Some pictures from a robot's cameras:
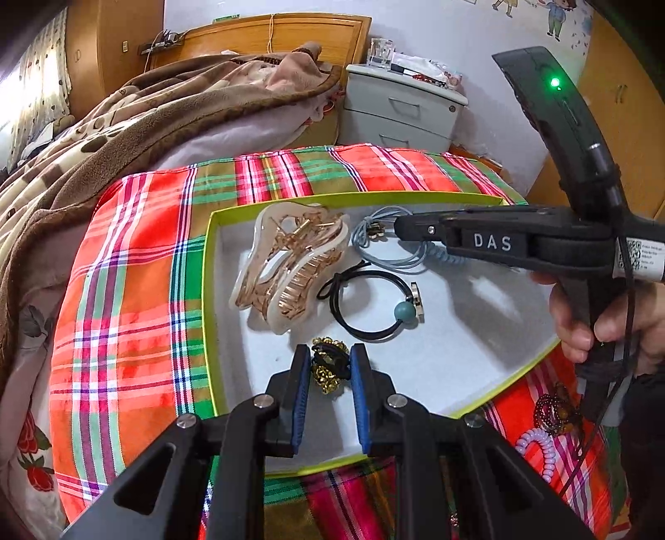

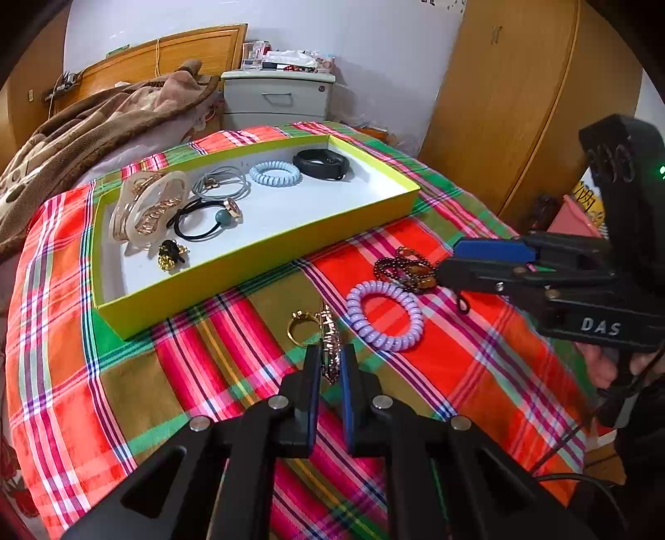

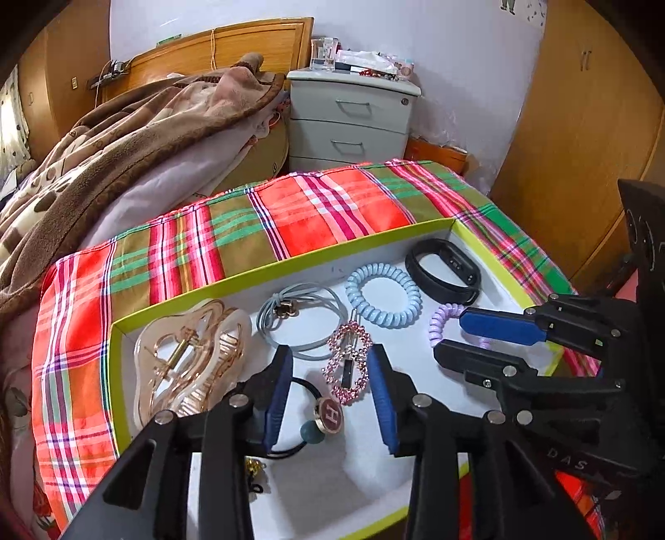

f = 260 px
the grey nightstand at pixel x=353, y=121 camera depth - 0.672 metres
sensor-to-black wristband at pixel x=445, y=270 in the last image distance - 0.203 metres
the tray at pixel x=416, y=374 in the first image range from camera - 0.131 metres
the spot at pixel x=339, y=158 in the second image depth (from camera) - 0.275 metres
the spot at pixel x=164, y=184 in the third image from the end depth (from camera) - 0.204 metres
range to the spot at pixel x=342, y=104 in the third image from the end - 0.717 metres
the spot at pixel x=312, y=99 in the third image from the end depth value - 0.560 metres
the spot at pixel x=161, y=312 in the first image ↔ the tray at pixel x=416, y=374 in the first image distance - 0.157 metres
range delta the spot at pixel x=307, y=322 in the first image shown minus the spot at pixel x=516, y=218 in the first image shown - 0.066 metres
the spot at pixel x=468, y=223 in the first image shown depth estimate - 0.100 metres
